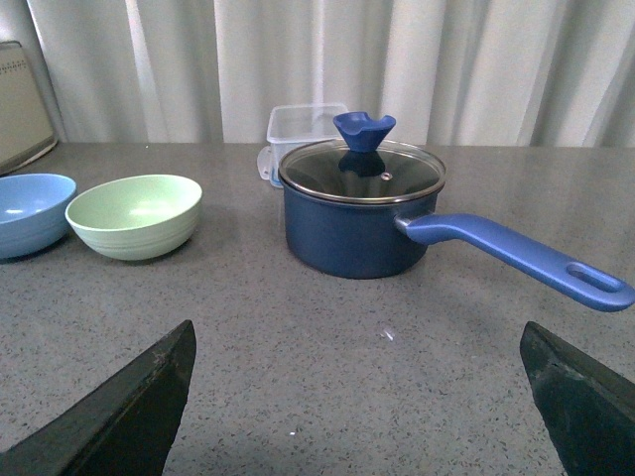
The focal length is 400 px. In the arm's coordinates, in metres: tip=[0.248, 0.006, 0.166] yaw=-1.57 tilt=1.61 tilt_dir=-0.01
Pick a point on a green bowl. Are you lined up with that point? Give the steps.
Green bowl: at (131, 218)
Spot straight below the gripper: below the image
Offset right in the image ≈ -0.234 m
Offset up in the image ≈ 0.352 m
Image right, in the arm's axes = (cos(yaw), sin(yaw)) = (cos(-1.57), sin(-1.57)) = (0.001, -1.000)
Image up, in the arm's axes = (-sin(yaw), cos(yaw)) = (1.000, 0.001)
Move = offset right · image right + offset up · image up = -0.234 · (0.001, -1.000) + 0.352 · (1.000, 0.001) = (0.352, 0.234) m
Goal = tip + move = (0.248, 0.006) + (0.352, 0.234) = (0.600, 0.240) m
Length of the move = √(0.352² + 0.234²) = 0.423 m
Lined up (within 0.02 m)? 0.423 ≥ 0.02, so no
